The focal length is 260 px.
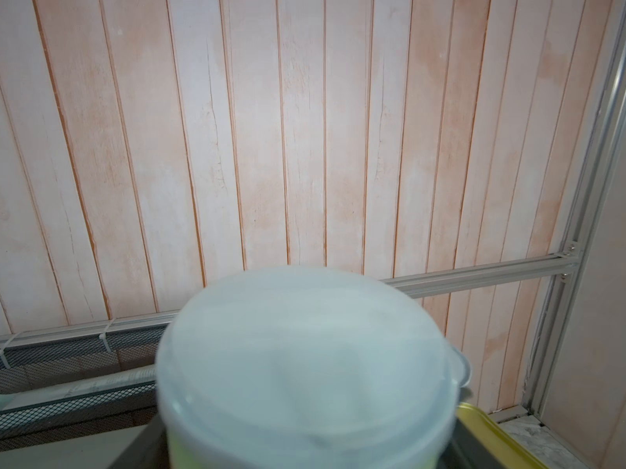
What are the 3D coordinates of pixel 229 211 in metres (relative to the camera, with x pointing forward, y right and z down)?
(0.403, -0.130, -0.033)

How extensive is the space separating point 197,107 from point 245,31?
0.116 m

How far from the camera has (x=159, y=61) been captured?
1.101ft

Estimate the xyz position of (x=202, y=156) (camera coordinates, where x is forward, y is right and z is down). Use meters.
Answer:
(0.375, -0.160, -0.105)

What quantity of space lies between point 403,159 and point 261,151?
24.6 centimetres

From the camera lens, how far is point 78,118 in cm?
32.1

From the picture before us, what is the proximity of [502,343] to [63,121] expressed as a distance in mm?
921

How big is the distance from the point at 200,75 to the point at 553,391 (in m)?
0.994

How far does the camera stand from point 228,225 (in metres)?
0.407

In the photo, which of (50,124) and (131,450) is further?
(50,124)

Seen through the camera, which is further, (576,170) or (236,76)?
(576,170)

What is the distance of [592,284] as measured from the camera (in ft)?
1.934

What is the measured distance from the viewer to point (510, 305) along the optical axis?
0.629 meters

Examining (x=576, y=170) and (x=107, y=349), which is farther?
(x=576, y=170)

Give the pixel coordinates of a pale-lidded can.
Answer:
[306,366]

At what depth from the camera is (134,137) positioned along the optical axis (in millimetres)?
344

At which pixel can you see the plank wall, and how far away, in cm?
[299, 121], 40.6 cm

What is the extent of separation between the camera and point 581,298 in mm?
609

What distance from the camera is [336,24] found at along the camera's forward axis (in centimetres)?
39.1
